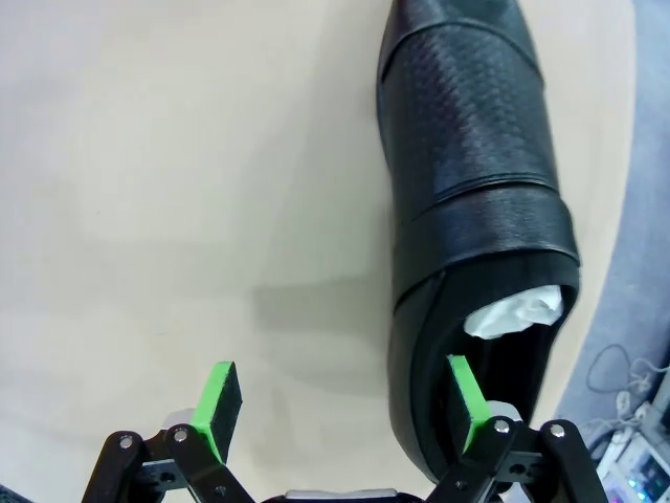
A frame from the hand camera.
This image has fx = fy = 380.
Prompt: The surface at (522, 84) closer than 27 centimeters to the lens? Yes or no?
Response: Yes.

Prompt: The surface at (344, 55) closer than 37 centimeters to the lens? Yes or no?
Response: Yes.

Prompt: The surface at (320, 300) closer than 10 centimeters to the lens? Yes or no?
Response: No.

Prompt: The surface at (247, 331) closer than 54 centimeters to the lens? Yes or no?
Response: Yes.

Prompt: The surface at (18, 147) closer than 30 centimeters to the lens? Yes or no?
Response: Yes.

